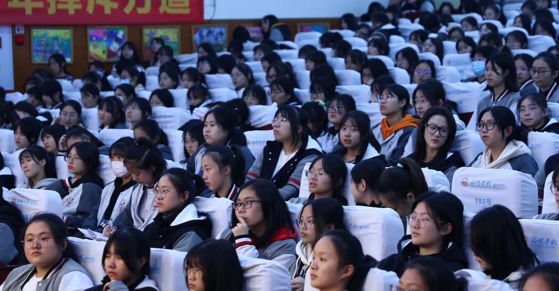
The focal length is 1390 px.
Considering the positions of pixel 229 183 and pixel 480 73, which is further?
pixel 480 73

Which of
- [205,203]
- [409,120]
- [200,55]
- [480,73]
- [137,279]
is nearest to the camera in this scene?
[137,279]

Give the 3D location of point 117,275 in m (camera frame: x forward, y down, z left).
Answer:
(5.53, 0.52, 0.64)

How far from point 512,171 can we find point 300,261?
1079 millimetres

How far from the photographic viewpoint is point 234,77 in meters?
13.9

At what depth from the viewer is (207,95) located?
41.9 ft

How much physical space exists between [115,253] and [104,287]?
5.8 inches

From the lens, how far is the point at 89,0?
57.1 feet

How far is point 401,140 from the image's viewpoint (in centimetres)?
886

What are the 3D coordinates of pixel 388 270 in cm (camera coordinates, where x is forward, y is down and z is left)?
(522, 47, -41)

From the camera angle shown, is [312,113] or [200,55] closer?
[312,113]

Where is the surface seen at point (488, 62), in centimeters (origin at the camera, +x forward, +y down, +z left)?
(963, -58, -145)

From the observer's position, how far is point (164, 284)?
219 inches

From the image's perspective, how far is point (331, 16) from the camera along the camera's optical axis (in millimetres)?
20813

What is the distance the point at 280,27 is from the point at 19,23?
390 centimetres

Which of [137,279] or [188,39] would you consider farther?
[188,39]

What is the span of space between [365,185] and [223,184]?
1142 mm

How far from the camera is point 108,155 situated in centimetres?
946

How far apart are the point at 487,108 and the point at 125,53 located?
1053cm

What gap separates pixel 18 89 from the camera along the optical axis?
56.4ft

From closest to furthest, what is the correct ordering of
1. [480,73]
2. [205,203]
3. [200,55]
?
[205,203] < [480,73] < [200,55]

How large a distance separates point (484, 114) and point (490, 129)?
0.15m

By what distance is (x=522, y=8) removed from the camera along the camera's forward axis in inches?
741
